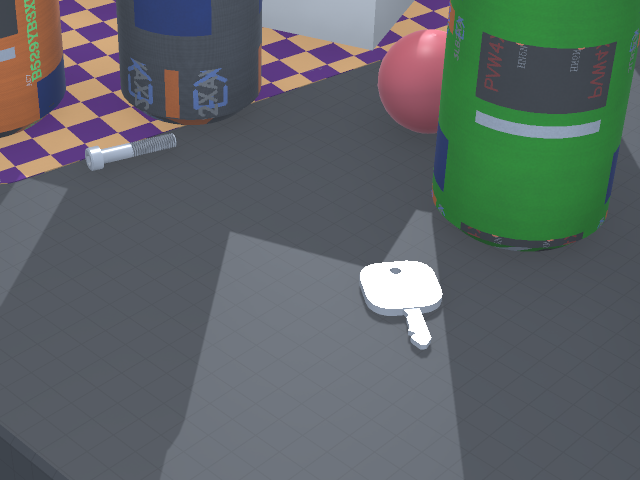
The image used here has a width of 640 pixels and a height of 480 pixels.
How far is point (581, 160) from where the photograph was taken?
47.8 centimetres

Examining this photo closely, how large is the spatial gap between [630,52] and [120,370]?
7.97 inches

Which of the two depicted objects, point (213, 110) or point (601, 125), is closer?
point (601, 125)

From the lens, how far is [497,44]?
1.495 ft

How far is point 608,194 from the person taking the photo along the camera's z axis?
1.651 ft

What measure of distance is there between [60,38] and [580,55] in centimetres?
22.4

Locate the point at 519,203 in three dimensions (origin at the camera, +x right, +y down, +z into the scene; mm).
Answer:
(71, -13, 485)

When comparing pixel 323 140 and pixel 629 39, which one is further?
pixel 323 140

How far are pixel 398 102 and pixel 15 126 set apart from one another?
155mm

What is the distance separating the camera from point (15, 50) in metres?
0.534

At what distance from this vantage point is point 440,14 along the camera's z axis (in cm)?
66.6

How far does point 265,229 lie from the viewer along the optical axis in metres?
0.510

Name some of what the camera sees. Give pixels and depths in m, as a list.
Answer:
- ball [414,80]: 0.545 m
- key [403,294]: 0.475 m

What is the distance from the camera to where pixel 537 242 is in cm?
49.4

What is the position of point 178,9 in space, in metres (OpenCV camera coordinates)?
(-0.055, -0.090, 0.533)

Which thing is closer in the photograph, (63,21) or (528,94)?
(528,94)

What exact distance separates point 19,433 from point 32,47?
0.185 m

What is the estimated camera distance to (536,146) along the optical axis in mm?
471
